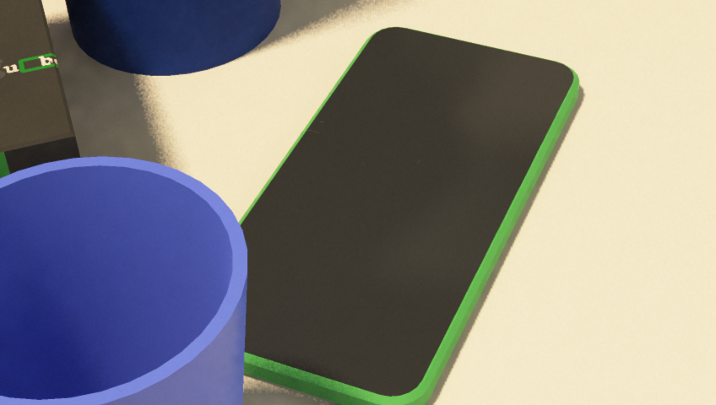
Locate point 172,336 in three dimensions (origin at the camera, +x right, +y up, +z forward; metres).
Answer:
(-0.044, -0.032, 0.323)

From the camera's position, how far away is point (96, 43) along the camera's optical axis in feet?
1.54

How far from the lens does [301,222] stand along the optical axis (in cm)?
40.1

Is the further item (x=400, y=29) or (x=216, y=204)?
(x=400, y=29)

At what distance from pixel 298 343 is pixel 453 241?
0.06 m

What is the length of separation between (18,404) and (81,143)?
0.20m

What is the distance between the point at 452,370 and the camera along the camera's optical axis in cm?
36.8

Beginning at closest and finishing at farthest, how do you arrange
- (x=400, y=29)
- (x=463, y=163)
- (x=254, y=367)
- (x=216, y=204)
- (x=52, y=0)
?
(x=216, y=204), (x=254, y=367), (x=463, y=163), (x=400, y=29), (x=52, y=0)

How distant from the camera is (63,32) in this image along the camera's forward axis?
489 millimetres

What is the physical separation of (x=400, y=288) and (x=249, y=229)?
0.164 ft

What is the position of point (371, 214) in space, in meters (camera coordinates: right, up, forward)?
(0.004, -0.004, 0.402)

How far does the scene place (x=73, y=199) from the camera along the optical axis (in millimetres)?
302

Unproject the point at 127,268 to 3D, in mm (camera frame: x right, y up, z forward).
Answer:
(-53, -15, 314)

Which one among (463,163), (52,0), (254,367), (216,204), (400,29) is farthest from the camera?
(52,0)

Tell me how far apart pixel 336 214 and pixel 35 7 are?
108 millimetres

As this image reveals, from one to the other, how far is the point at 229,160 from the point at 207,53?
49 millimetres

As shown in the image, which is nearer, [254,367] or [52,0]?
[254,367]

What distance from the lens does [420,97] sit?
44.1cm

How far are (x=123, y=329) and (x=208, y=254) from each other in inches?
1.65

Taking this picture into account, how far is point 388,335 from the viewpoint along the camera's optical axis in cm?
36.7

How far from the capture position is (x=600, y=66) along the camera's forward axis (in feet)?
1.52

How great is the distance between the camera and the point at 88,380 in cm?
33.2
